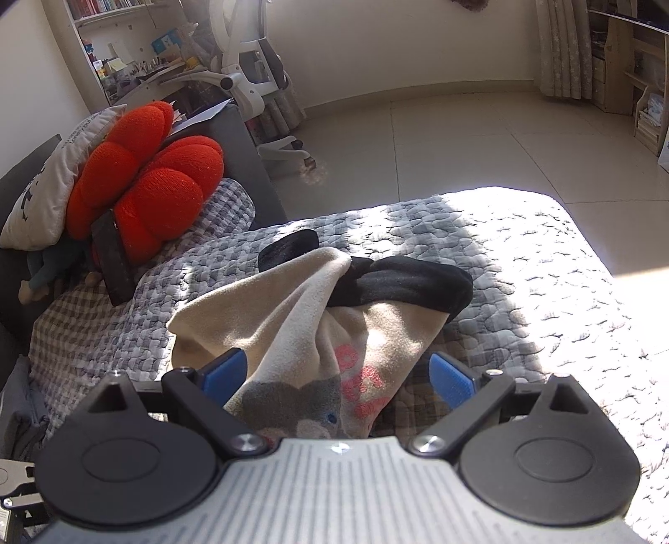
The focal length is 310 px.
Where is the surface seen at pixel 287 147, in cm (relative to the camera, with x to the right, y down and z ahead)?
(-26.5, -69.6, 153.8)

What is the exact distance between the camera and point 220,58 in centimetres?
91.9

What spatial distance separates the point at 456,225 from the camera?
0.33 metres

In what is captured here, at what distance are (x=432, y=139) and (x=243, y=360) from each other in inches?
57.55

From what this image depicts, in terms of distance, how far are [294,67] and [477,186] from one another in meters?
1.52

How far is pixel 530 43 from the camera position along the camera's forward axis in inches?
50.08

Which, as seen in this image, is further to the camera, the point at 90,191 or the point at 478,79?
the point at 478,79

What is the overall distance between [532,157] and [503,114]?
0.51 m

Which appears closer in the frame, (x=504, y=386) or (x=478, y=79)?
(x=504, y=386)

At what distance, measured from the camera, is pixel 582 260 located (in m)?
0.25

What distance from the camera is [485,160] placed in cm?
110.5

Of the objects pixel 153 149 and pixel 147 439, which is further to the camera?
pixel 153 149

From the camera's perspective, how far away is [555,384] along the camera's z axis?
0.07 m

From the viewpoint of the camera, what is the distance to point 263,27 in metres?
1.03

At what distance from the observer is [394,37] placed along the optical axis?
149.3cm

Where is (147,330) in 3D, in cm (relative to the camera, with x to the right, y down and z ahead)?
(-26.0, 7.1, 36.5)

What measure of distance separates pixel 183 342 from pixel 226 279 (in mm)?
211
